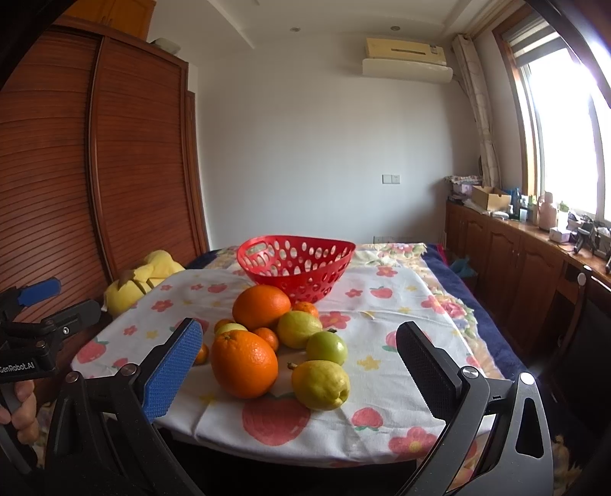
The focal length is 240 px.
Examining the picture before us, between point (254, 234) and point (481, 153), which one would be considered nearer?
point (481, 153)

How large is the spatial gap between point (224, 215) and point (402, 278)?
220.0 centimetres

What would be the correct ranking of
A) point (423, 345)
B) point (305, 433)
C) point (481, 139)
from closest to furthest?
point (423, 345)
point (305, 433)
point (481, 139)

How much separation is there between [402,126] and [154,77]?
200.6 cm

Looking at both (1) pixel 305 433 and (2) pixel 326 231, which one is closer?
(1) pixel 305 433

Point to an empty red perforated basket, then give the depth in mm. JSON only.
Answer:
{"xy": [296, 263], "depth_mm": 573}

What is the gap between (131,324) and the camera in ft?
1.250

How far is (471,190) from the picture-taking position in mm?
1570

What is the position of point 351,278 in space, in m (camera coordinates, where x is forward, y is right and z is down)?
(0.537, 0.123, 0.060)

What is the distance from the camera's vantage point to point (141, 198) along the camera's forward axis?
941 mm

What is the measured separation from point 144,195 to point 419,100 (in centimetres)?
233.3

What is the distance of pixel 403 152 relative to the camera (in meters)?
1.881

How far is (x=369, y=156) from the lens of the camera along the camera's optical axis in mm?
1960

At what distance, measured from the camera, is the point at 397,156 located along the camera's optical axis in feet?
6.248

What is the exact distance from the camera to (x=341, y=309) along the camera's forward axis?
42.4cm

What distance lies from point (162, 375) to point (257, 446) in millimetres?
189

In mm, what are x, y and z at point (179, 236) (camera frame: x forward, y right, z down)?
(1259, -704, -99)

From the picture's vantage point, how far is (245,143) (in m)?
2.099
